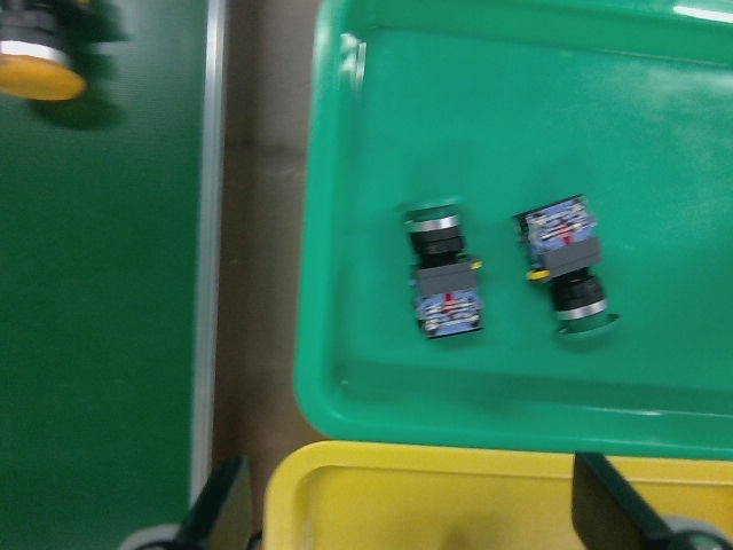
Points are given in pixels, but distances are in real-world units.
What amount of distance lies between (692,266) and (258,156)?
0.881ft

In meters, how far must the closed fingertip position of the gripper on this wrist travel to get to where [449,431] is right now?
0.141

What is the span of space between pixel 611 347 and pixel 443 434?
4.67 inches

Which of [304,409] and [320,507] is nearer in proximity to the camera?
[304,409]

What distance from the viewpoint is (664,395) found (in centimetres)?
32.7

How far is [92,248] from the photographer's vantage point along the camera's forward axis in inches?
9.37

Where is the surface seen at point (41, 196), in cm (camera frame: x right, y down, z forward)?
(-14.8, -3.3, 23.5)

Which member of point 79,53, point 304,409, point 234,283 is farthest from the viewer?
point 234,283

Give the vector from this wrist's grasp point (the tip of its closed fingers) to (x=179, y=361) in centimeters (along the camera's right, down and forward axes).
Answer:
(-10.0, -1.9, 8.4)

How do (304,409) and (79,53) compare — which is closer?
(79,53)

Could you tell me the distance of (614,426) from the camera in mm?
312

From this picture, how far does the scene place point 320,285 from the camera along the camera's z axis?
28.8 cm

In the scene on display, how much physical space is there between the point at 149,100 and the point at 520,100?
0.201 meters

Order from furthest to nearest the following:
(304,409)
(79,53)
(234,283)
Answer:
(234,283)
(304,409)
(79,53)

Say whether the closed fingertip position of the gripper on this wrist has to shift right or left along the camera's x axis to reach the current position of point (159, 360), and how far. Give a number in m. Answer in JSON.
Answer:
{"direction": "left", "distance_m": 0.109}

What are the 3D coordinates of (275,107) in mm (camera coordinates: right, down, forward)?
(-56, -95, 305)

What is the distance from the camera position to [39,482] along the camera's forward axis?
0.807ft

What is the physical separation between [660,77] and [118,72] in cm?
29.2

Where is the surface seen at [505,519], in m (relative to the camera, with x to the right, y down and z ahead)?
(0.082, 0.155, 0.329)

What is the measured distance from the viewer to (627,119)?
12.26 inches

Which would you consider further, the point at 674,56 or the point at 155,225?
the point at 674,56

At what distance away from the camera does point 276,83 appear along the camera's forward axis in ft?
0.997

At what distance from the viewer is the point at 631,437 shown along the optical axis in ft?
0.998

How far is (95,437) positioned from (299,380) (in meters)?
0.101

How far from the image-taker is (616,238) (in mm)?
318

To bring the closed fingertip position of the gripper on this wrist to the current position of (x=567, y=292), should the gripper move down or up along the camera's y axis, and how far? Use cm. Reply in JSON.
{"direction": "up", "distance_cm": 4.9}

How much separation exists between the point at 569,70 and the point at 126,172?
247 millimetres
